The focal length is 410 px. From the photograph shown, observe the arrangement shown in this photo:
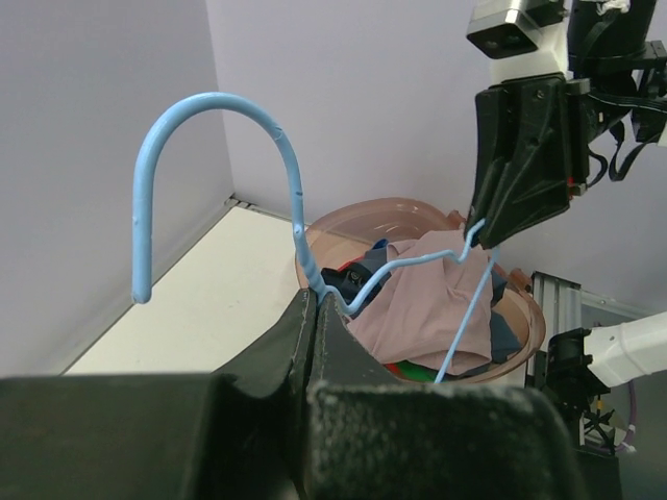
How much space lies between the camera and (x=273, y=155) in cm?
94.3

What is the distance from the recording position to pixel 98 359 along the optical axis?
0.688m

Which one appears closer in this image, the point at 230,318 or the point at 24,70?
the point at 24,70

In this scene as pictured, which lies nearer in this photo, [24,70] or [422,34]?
[24,70]

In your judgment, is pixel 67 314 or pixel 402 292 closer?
pixel 402 292

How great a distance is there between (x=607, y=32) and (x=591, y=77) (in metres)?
0.032

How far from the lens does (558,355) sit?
56.4cm

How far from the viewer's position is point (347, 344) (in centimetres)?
9.4

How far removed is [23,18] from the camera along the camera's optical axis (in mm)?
499

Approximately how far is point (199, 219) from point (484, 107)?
0.776 m

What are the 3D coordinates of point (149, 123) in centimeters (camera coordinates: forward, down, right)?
(73.4, -23.7, -32.8)

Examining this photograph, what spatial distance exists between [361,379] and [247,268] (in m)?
0.804

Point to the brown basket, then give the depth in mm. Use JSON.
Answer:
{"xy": [380, 204], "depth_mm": 848}

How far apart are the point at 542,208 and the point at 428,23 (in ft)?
1.520

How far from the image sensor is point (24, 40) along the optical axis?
50.7 cm

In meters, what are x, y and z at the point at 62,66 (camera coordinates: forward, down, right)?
(0.559, -0.261, -0.372)

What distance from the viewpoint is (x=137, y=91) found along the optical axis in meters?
0.688

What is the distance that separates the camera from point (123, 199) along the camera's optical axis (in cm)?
73.4
